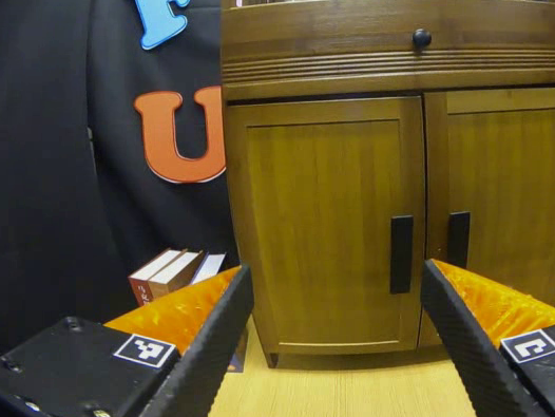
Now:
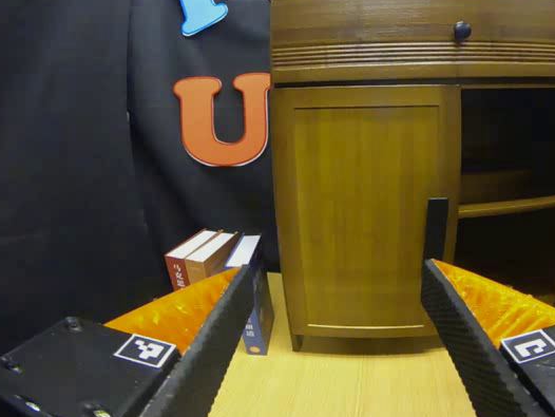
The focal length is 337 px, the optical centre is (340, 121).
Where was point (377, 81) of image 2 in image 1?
[332, 95]
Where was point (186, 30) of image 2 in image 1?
[145, 43]
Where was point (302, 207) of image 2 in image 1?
[261, 228]
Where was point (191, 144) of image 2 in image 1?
[154, 160]
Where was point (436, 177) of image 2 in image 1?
[399, 193]
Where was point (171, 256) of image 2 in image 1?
[135, 277]
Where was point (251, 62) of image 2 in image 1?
[210, 76]
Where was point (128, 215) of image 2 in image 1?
[96, 234]
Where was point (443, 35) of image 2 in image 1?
[402, 44]
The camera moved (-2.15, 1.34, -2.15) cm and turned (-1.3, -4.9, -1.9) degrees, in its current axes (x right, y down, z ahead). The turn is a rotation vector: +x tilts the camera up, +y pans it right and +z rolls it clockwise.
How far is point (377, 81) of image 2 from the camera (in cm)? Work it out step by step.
Same point in image 1: (332, 95)
Lens distortion: too large to triangulate
Depth by eye ≈ 44.9 cm
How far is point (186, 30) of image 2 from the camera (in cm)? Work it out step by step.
Same point in image 1: (145, 43)
Lens distortion: too large to triangulate
Depth by eye ≈ 90.7 cm
